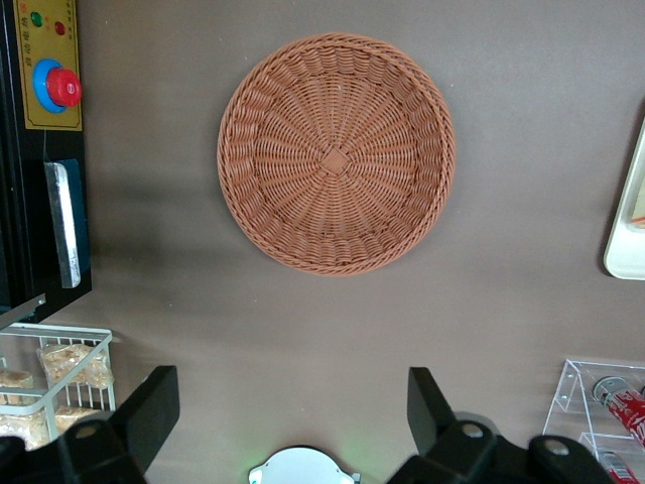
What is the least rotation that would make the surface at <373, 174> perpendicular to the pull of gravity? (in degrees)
roughly 2°
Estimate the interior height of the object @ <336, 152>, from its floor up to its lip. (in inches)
roughly 1.7 inches
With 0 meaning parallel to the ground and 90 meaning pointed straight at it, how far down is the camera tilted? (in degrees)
roughly 73°
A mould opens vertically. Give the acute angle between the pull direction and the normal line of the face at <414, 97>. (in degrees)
roughly 63°
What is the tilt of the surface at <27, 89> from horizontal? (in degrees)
roughly 88°
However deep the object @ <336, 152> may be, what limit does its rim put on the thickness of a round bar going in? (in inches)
roughly 10.8 inches
